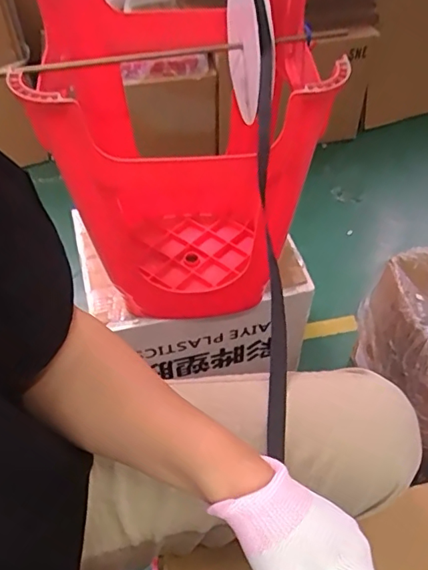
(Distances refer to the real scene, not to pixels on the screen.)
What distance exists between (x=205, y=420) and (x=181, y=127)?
4.788 ft

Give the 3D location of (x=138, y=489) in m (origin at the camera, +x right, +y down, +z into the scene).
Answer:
(-0.066, 0.177, 0.438)

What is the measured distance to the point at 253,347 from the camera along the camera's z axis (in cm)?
107.3

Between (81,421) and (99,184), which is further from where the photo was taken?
(99,184)

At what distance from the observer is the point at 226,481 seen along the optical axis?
0.313 meters

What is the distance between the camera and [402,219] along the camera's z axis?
163.6cm

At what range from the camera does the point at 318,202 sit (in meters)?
1.612

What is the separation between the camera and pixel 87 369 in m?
0.372

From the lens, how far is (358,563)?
29.5cm

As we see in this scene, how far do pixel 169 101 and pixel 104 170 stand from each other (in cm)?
113.4

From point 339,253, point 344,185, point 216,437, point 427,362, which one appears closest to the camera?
point 216,437

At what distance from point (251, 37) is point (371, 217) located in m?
0.991

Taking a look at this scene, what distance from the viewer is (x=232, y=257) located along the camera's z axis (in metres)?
1.017

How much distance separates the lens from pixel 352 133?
1.787 metres

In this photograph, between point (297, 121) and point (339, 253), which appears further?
point (339, 253)

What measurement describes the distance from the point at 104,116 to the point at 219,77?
686 millimetres

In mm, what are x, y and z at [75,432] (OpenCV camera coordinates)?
(-102, 108, 377)

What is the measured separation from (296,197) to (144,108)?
43.91 inches

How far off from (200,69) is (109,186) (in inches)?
39.55

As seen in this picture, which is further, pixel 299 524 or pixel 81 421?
pixel 81 421

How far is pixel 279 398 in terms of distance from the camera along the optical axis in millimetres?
448

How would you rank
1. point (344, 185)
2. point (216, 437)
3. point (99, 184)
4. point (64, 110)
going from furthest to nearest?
point (344, 185), point (99, 184), point (64, 110), point (216, 437)

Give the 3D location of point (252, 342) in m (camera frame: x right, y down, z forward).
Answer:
(0.079, 0.119, 1.062)
